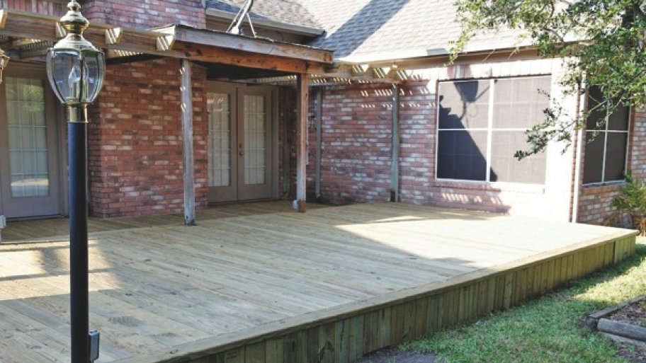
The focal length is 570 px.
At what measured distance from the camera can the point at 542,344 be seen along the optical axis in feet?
13.5

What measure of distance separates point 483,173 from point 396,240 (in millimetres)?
2929

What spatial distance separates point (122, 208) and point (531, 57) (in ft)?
20.0

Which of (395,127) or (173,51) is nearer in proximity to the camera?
(173,51)

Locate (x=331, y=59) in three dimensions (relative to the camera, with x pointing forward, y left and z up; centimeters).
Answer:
(808, -13, 174)

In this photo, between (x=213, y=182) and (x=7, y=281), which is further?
(x=213, y=182)

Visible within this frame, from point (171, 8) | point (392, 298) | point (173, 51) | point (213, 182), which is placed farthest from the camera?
point (213, 182)

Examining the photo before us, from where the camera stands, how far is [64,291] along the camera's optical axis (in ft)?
13.2

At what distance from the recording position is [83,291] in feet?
7.80

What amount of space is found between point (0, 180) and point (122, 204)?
1.51 m

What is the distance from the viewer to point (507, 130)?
8273mm

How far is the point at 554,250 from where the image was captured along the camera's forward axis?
581cm

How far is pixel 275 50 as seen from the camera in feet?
23.9

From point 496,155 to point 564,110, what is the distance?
5.16 ft

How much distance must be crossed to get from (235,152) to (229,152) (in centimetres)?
11

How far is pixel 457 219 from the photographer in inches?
310

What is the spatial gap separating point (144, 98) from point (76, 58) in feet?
19.6

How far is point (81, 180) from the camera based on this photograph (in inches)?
91.1

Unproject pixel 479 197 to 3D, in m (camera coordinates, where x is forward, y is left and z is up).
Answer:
(8.63, -2.39, -0.25)

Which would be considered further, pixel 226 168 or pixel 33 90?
pixel 226 168

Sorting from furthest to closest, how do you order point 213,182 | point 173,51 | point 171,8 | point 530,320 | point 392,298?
1. point 213,182
2. point 171,8
3. point 173,51
4. point 530,320
5. point 392,298

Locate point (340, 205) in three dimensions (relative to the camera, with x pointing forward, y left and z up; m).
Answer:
(10.30, -0.32, -0.44)

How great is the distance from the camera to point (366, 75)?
8945mm
